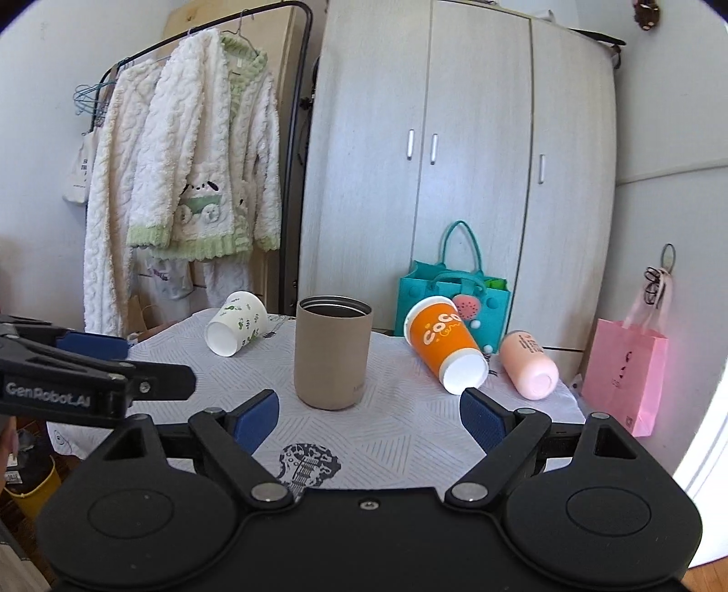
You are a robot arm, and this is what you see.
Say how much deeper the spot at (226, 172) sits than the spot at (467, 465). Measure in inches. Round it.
approx. 19 inches
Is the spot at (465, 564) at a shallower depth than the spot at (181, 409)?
yes
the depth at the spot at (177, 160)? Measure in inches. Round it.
approx. 25 inches
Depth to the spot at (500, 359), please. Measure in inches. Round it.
approx. 18 inches
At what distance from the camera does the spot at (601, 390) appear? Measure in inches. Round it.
approx. 32 inches
